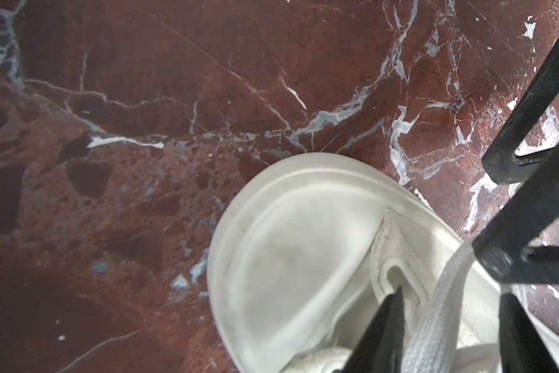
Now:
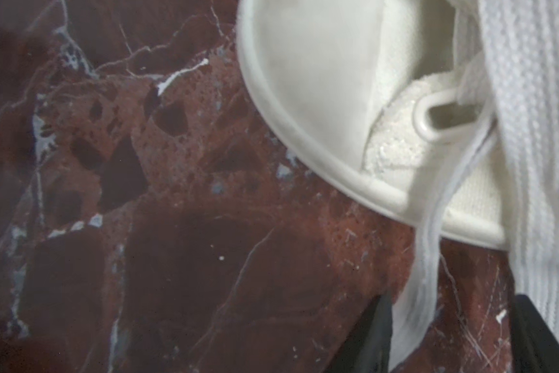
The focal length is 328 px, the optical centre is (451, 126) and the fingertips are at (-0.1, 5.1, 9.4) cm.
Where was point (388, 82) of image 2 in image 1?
[318, 335]
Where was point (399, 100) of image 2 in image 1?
[318, 354]
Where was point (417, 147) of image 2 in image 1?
out of view
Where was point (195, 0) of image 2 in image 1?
[182, 86]
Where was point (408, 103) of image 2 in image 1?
[323, 360]
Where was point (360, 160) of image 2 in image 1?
out of view
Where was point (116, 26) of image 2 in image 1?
[79, 53]
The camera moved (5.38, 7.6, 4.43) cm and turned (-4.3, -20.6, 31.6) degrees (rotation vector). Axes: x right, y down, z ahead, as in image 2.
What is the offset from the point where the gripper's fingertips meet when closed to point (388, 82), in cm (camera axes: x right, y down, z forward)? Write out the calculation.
Same point in image 1: (318, 335)
Lens distortion: small, but non-square pixels can throw off triangulation
Depth by eye ≈ 8.4 cm
Right of the camera = (x - centre x) × depth / focal length = (388 - 451) × 8.4 / 328 = -1.6 cm
Down from the camera = (y - centre y) × depth / focal length = (82 - 126) × 8.4 / 328 = -1.1 cm
Offset = (right, down, depth) - fingertips = (-1.6, -1.1, 8.4) - (-0.1, 5.1, 9.4) = (-1.5, -6.2, -1.0) cm
Would closing now pinch that exact spot? no
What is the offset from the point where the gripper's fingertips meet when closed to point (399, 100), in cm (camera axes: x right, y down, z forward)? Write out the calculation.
Same point in image 1: (318, 354)
Lens distortion: small, but non-square pixels can throw off triangulation
Depth by eye ≈ 8.1 cm
Right of the camera = (x - centre x) × depth / focal length = (399 - 451) × 8.1 / 328 = -1.3 cm
Down from the camera = (y - centre y) × depth / focal length = (100 - 126) × 8.1 / 328 = -0.6 cm
Offset = (right, down, depth) - fingertips = (-1.3, -0.6, 8.1) - (-0.1, 5.1, 9.4) = (-1.2, -5.7, -1.3) cm
Would closing now pinch that exact spot? no
